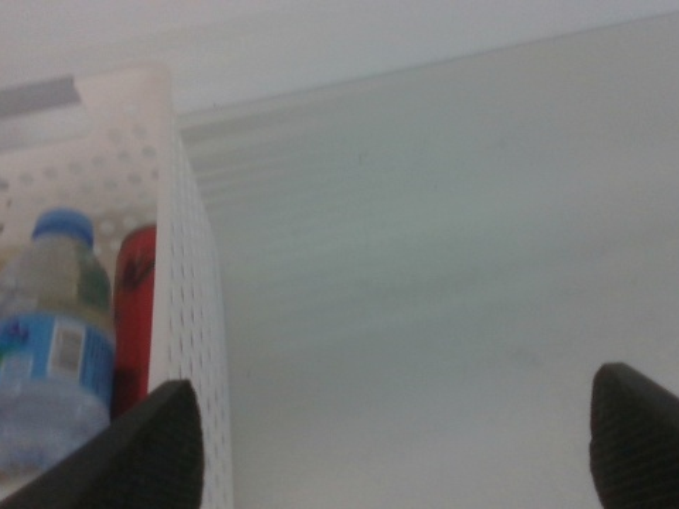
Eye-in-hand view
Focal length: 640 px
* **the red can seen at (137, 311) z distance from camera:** 36.1 cm.
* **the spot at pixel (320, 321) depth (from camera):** 41.6 cm.
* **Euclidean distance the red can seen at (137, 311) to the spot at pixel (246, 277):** 10.6 cm.
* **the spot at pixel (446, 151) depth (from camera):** 52.2 cm.
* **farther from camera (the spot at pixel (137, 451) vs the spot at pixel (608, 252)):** The spot at pixel (608, 252).
